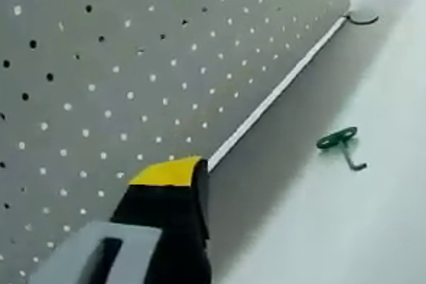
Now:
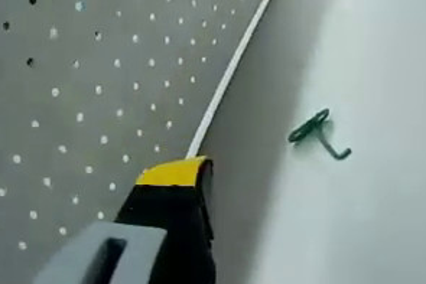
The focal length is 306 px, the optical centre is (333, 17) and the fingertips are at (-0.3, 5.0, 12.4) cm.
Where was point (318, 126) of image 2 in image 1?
[344, 141]
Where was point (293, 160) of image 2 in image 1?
[316, 169]
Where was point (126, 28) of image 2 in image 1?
[189, 36]
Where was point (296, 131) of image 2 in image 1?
[324, 139]
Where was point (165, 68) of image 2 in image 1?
[213, 77]
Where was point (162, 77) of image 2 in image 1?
[209, 84]
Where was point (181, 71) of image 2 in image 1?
[227, 84]
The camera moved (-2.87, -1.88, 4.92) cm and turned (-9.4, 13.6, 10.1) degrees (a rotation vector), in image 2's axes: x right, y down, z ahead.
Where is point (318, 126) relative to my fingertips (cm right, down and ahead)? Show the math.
In image 1: (344, 141)
Lens distortion: small
Corrected for the turn = (344, 141) rotated by (9.4, -13.6, -10.1) degrees = (289, 89)
Parallax in y = 89 - 126 = -37 px
Pixels from centre = 89 - 17 = 72 px
Depth = (focal length · move down - pixels from centre · move ahead) / parallax = (306 · (-1.88) - 72 · 4.92) / (-37) = (-575.28 - 354.24) / (-37) = -929.52 / (-37) = 25.1 cm
Right of the camera ≈ -1.3 cm
Down from the camera ≈ 9.4 cm
Offset = (right, down, depth) - fingertips = (-1.3, 9.4, 25.1) - (-0.3, 5.0, 12.4) = (-1.0, 4.4, 12.7) cm
Would closing now pinch that exact spot? no
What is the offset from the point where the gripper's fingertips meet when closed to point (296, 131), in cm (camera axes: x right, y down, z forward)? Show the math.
In image 1: (324, 139)
Lens distortion: small
Corrected for the turn = (324, 139) rotated by (9.4, -13.6, -10.1) degrees = (269, 92)
Parallax in y = 92 - 131 = -39 px
Pixels from centre = 92 - 17 = 75 px
Depth = (focal length · move down - pixels from centre · move ahead) / parallax = (306 · (-1.88) - 75 · 4.92) / (-39) = (-575.28 - 369) / (-39) = -944.28 / (-39) = 24.2 cm
Right of the camera ≈ -3.1 cm
Down from the camera ≈ 9.6 cm
Offset = (right, down, depth) - fingertips = (-3.1, 9.6, 24.2) - (-0.3, 5.0, 12.4) = (-2.8, 4.6, 11.8) cm
Would closing now pinch that exact spot? no
